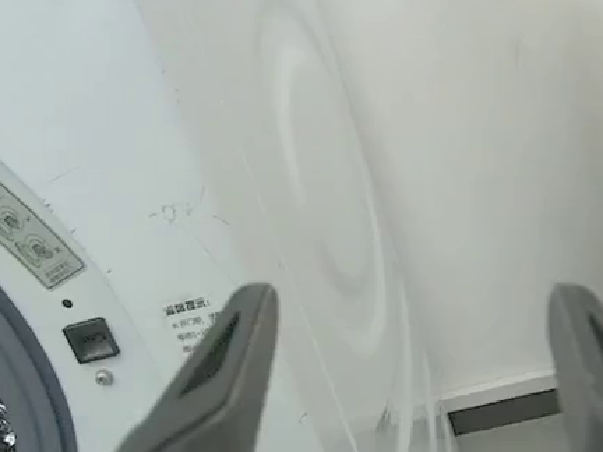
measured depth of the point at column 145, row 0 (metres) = 0.295
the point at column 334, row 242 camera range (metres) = 0.515
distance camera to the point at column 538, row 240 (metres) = 0.826
